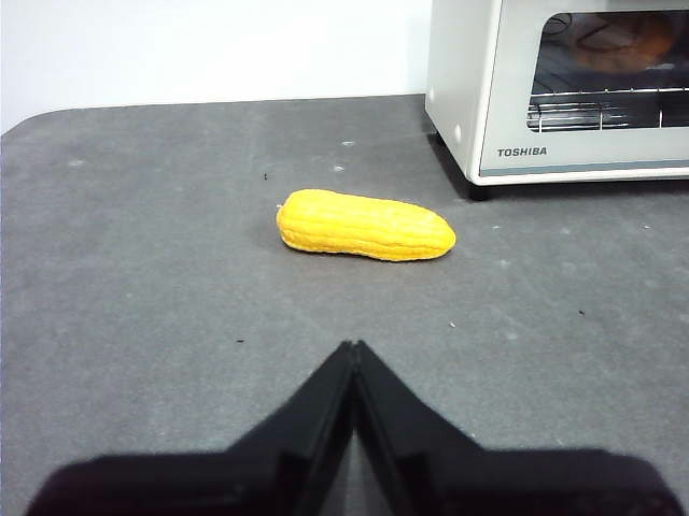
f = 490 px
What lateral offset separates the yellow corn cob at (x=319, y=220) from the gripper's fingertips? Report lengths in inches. left: 1.0 inches
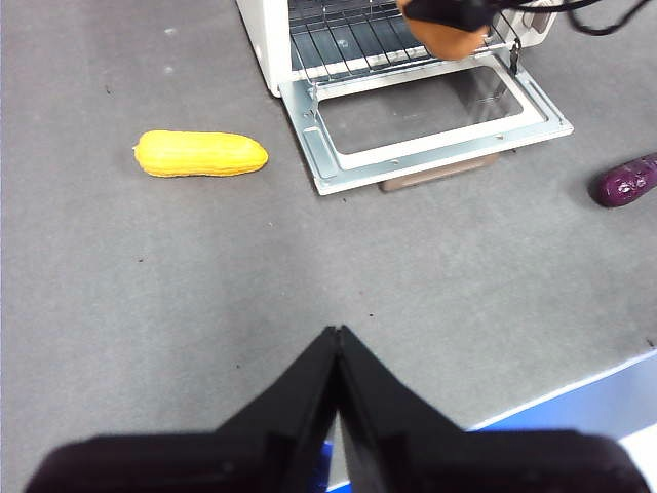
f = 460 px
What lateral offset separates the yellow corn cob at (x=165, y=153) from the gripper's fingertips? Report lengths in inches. left: 7.0 inches
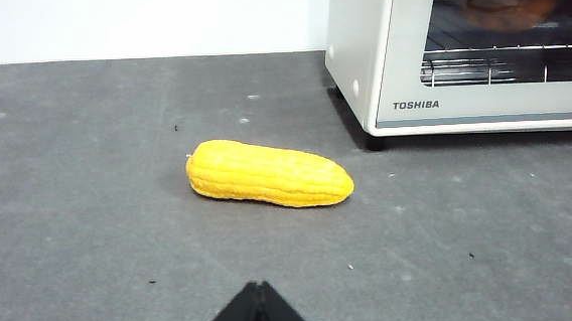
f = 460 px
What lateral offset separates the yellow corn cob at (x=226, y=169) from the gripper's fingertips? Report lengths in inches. left: 1.0 inches
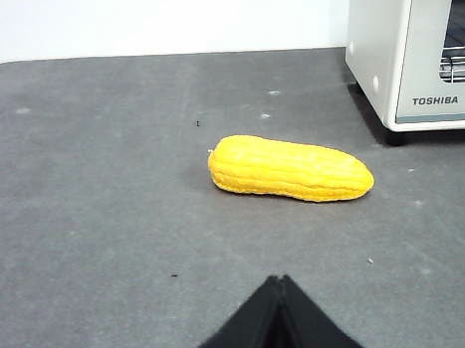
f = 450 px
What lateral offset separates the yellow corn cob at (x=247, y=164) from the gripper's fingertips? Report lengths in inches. left: 1.0 inches
